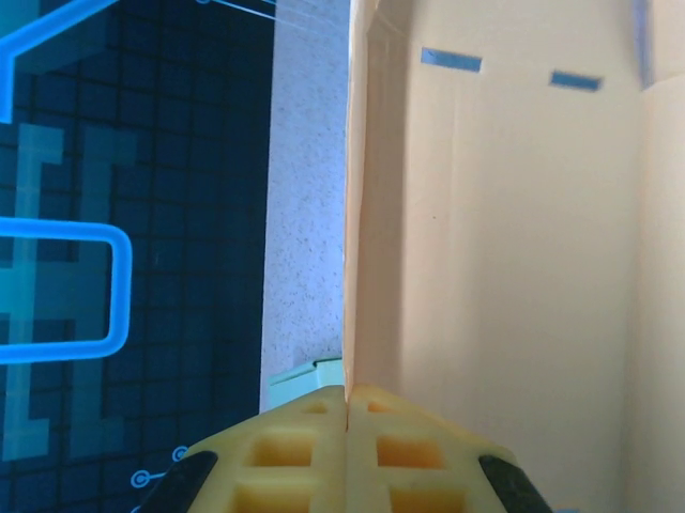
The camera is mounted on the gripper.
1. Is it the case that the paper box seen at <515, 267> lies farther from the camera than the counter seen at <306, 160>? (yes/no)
no
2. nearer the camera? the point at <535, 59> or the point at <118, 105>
point at <535, 59>
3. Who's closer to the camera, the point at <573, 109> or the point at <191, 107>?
point at <573, 109>
